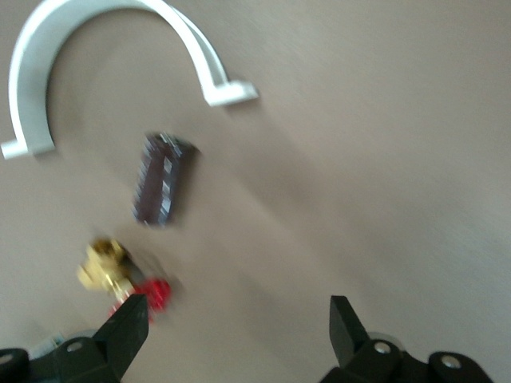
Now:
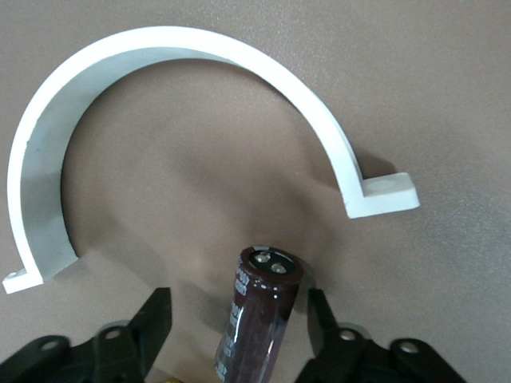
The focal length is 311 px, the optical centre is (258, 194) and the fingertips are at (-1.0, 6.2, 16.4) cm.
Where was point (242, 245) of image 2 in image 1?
[154, 132]
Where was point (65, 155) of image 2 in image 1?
[52, 67]
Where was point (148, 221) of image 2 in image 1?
[100, 118]
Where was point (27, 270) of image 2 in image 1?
[17, 140]
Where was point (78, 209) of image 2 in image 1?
[57, 107]
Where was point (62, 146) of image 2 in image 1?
[49, 57]
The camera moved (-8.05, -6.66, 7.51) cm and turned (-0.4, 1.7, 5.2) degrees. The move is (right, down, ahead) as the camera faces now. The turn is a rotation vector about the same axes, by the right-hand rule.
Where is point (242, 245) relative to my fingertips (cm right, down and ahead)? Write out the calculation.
Same point in image 1: (154, 132)
Lens distortion: small
Without the rotation = (154, 132) rotated by (0.4, -1.7, -5.2) degrees = (138, 139)
Shift in y = 139 - 245 = -106 px
Pixels from centre = 139 - 194 = -55 px
Depth = (focal length * move down - pixels from centre * move ahead) / shift = (311 * (-6.66) - (-55) * 7.51) / (-106) = (-2071.26 - (-413.05)) / (-106) = -1658.21 / (-106) = 15.6 cm
Right of the camera = (x - centre x) * depth / focal length = (242 - 258) * 15.6 / 311 = -0.8 cm
Down from the camera = (y - centre y) * depth / focal length = (245 - 194) * 15.6 / 311 = 2.6 cm
Offset = (right, down, depth) - fingertips = (-0.8, 2.6, 15.6) - (-1.0, 6.2, 16.4) = (0.2, -3.6, -0.8) cm
Between the fingers? no
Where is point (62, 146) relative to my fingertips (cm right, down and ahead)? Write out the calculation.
Same point in image 1: (49, 57)
Lens distortion: small
Without the rotation = (49, 57) rotated by (0.4, -1.7, -5.2) degrees = (23, 72)
Shift in y = 72 - 146 = -74 px
Pixels from centre = 72 - 194 = -122 px
Depth = (focal length * move down - pixels from centre * move ahead) / shift = (311 * (-6.66) - (-122) * 7.51) / (-74) = (-2071.26 - (-916.22)) / (-74) = -1155.04 / (-74) = 15.6 cm
Right of the camera: about -10.0 cm
Down from the camera: about -2.5 cm
Offset = (right, down, depth) - fingertips = (-10.0, -2.5, 15.6) - (-1.0, 6.2, 16.4) = (-9.0, -8.7, -0.8) cm
Between the fingers? no
